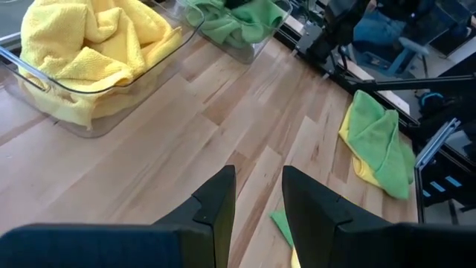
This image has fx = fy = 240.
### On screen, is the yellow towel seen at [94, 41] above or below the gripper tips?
above

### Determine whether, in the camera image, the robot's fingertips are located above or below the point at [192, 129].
below

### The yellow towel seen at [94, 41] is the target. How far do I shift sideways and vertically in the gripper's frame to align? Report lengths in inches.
left: 7.2 in, up: 2.5 in

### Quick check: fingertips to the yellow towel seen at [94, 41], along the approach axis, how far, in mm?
208 mm

